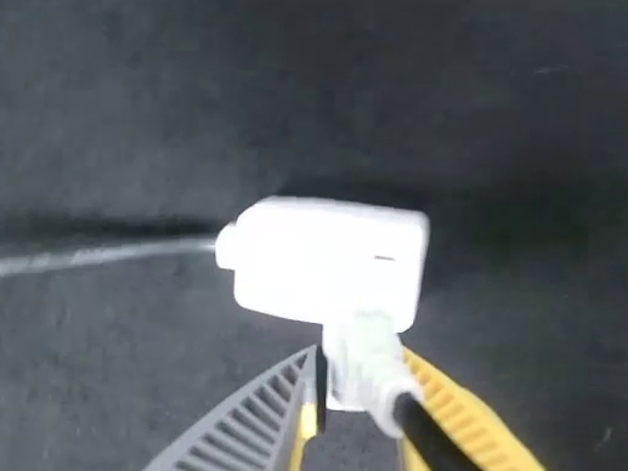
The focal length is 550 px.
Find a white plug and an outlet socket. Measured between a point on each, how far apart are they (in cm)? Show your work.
White plug: at (363, 350), depth ≈ 12.0 cm
Outlet socket: at (320, 266), depth ≈ 14.4 cm
Difference in the image plane ≈ 2.2 cm
Depth difference = 14.4 - 12.0 = 2.4 cm
Straight-line distance = sqrt(difference in the image plane^2 + depth difference^2) = sqrt(2.2^2 + 2.4^2) = 3.3 cm
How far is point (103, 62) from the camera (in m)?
0.15
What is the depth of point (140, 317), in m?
0.18
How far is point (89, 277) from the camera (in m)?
0.17
